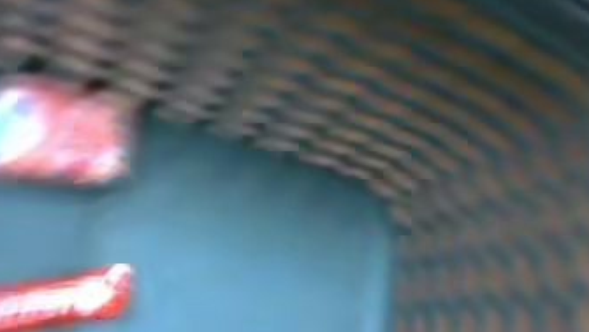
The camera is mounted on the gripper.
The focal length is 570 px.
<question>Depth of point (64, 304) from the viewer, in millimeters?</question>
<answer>~355 millimeters</answer>
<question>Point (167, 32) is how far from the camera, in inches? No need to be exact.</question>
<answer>~13 inches</answer>
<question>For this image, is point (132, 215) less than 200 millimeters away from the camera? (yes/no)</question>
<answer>no</answer>
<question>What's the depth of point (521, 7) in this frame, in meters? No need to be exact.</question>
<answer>~0.28 meters</answer>
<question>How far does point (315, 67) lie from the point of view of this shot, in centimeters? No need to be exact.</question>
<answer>~34 centimeters</answer>
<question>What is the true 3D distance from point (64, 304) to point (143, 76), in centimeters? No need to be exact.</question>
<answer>~15 centimeters</answer>
